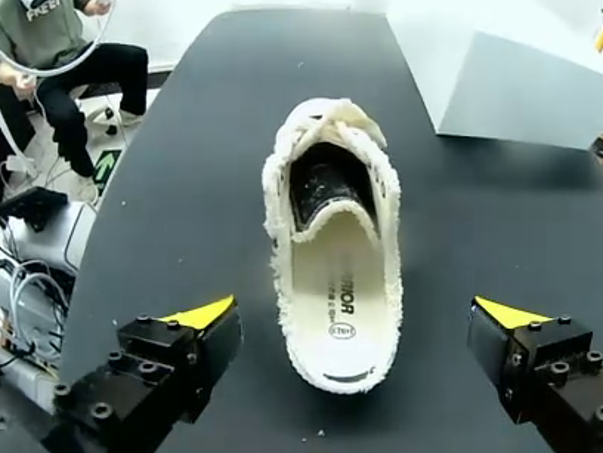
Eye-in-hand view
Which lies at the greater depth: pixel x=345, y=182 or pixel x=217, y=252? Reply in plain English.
Between pixel x=345, y=182 and pixel x=217, y=252, the greater distance from the camera belongs to pixel x=217, y=252.
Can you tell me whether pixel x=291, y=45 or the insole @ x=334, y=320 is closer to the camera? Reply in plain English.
Comparing pixel x=291, y=45 and the insole @ x=334, y=320, the smaller distance from the camera belongs to the insole @ x=334, y=320.
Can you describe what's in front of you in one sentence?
A white, fuzzy-edged shoe sits on a dark table between two black gripper fingers with yellow tips, with a seated person and some equipment in the background at the left.
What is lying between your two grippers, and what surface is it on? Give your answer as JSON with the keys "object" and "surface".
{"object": "shoe", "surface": "dark table"}
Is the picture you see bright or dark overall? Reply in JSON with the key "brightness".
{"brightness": "bright"}
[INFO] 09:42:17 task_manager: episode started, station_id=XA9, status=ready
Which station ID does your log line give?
XA9
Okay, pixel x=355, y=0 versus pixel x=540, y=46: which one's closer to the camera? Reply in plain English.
Of pixel x=355, y=0 and pixel x=540, y=46, the one in front from the camera's view is pixel x=540, y=46.
